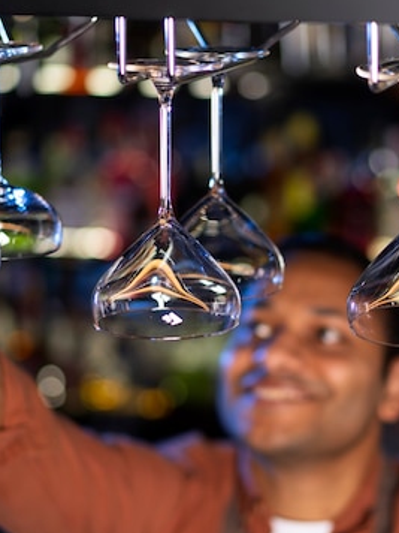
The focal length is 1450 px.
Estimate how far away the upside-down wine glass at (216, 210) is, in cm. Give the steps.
Edges: (276, 29), (260, 300)
Actual span ≈ 24.6 cm
Span in the image = √((276 - 260)² + (300 - 29)²) = 271 px
Distance from the camera = focal length × actual span / span in the image = 1450 × 24.6 / 271 = 131.6 cm
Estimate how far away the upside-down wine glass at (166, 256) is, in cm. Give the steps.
Edges: (166, 18), (166, 340)
Actual span ≈ 24.2 cm
Span in the image = 340 - 18 = 322 px
Distance from the camera = focal length × actual span / span in the image = 1450 × 24.2 / 322 = 109.0 cm
